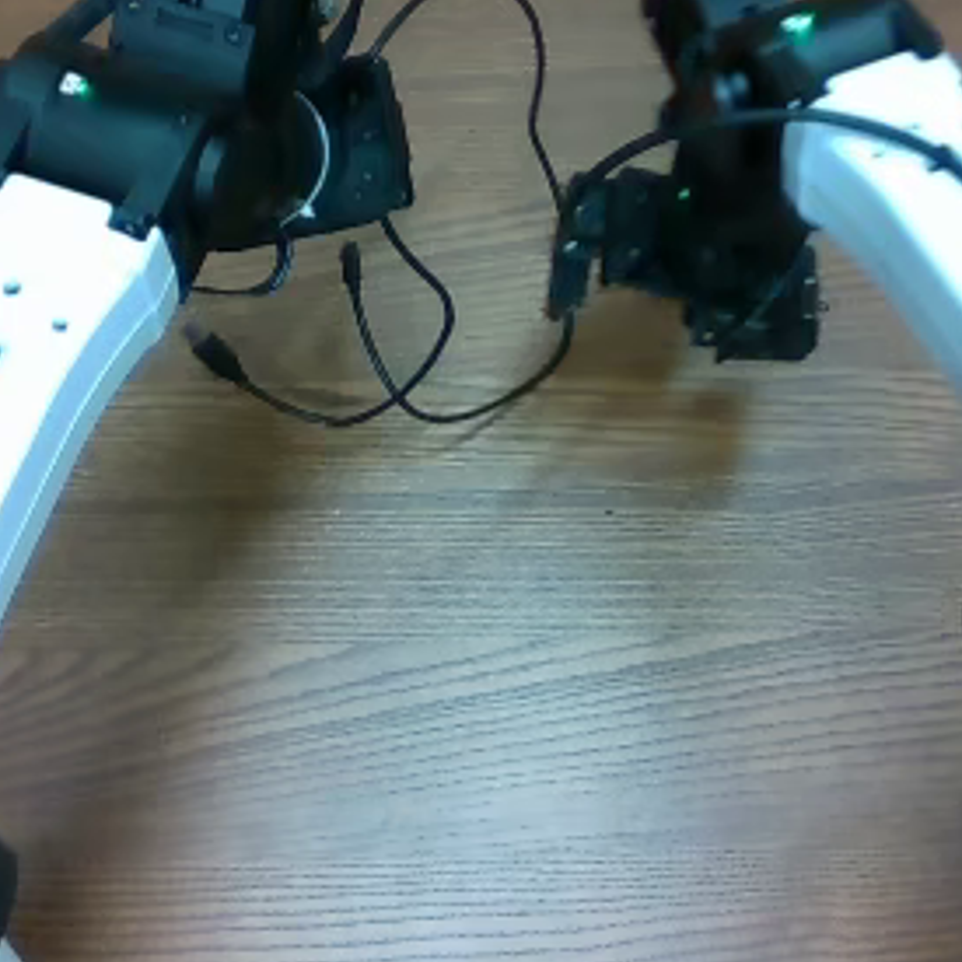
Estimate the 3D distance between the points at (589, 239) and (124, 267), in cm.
37.2
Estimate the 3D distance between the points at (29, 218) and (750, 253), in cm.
37.6
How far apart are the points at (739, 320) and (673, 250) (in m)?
0.05
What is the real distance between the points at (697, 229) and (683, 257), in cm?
2.3
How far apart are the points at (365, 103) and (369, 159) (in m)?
0.02
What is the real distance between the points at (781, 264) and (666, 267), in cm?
6.3
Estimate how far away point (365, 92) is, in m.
0.66
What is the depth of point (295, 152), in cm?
61.2
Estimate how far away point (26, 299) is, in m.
0.47
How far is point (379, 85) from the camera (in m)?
0.66
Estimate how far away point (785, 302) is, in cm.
79.2
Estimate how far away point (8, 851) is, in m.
0.48
